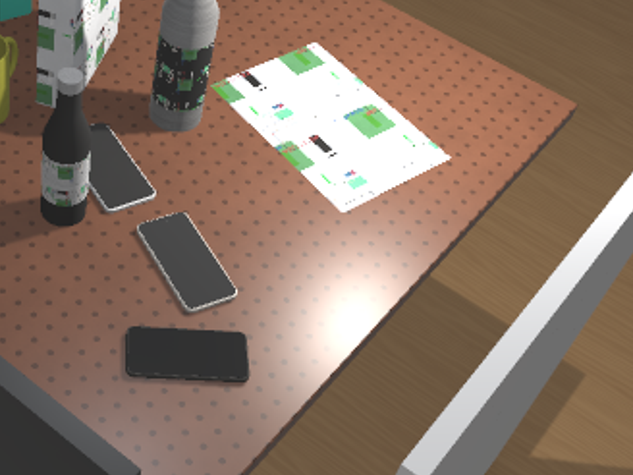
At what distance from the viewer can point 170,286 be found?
4.420ft

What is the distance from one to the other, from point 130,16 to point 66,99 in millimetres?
491

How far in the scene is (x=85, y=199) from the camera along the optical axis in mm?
1374

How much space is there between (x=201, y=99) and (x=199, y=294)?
31.7 centimetres

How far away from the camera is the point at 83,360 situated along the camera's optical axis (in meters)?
1.251

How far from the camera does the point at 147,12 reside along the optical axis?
170.6 cm

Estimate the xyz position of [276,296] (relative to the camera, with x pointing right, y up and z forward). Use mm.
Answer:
(-49, -74, 1378)

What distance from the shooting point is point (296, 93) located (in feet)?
5.393

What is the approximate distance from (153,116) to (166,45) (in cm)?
13.5

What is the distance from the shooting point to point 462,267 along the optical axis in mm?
2686

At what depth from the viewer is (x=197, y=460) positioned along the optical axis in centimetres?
119.9

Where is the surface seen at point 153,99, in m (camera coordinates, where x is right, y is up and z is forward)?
(-0.227, 0.195, 1.518)

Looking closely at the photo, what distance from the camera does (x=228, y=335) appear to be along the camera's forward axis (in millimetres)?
1312

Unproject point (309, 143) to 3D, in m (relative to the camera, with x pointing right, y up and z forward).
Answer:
(-0.010, 0.134, 1.577)

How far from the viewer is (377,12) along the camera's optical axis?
1.818m
